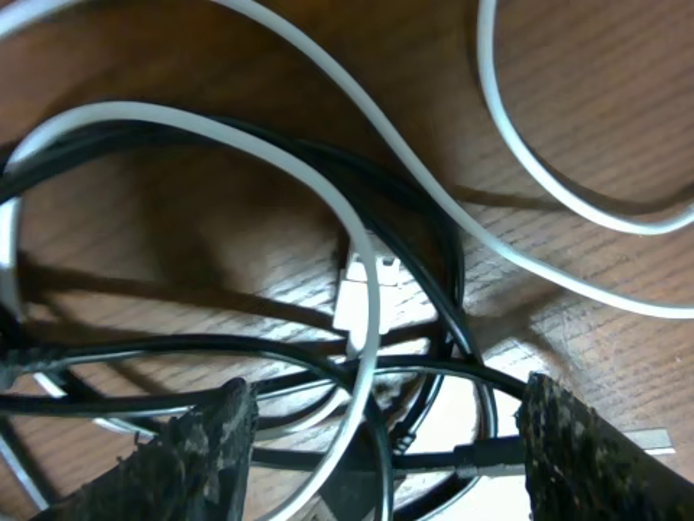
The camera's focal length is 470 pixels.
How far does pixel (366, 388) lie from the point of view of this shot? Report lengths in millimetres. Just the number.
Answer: 109
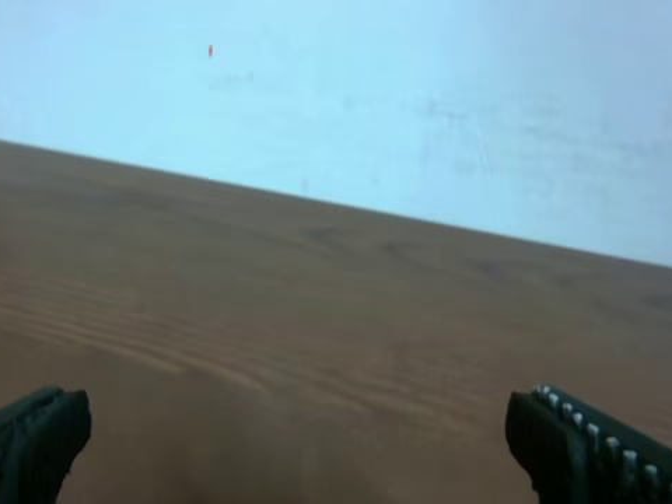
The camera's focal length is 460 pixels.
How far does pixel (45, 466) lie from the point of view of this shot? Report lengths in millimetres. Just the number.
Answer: 78
